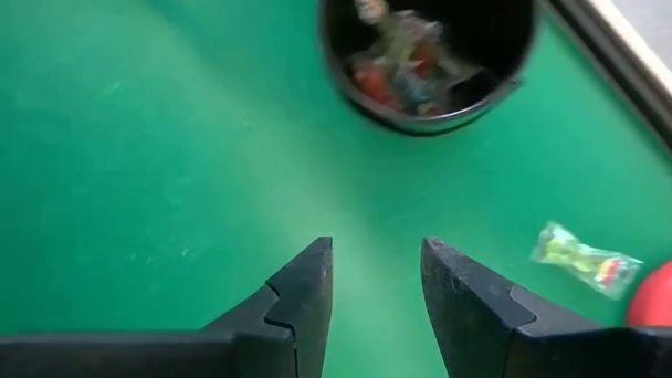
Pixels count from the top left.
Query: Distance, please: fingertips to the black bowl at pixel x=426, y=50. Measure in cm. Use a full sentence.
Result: The straight-line distance between the gripper tips and the black bowl at pixel x=426, y=50 is 27.3 centimeters.
